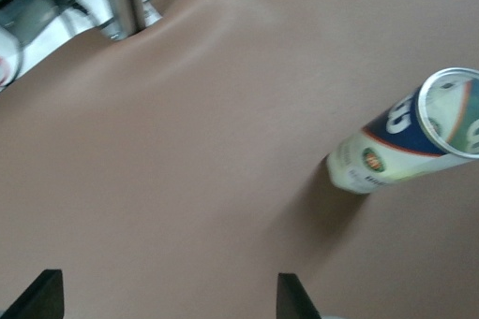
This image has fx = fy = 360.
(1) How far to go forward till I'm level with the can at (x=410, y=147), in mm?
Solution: 151 millimetres
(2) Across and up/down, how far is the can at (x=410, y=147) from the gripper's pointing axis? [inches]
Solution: right: 7.7 inches / up: 2.2 inches
